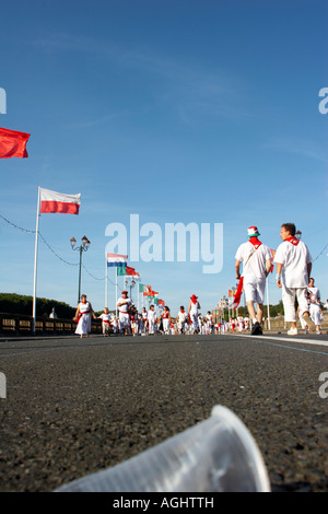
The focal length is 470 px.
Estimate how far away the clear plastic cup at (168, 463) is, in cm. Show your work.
Edges: (54, 490), (271, 490)
Actual size ≈ 37.9 cm
Apparent size = 271 - 54 = 217 px
Distance = focal length · actual size / apparent size = 470 · 37.9 / 217 = 82.1 cm
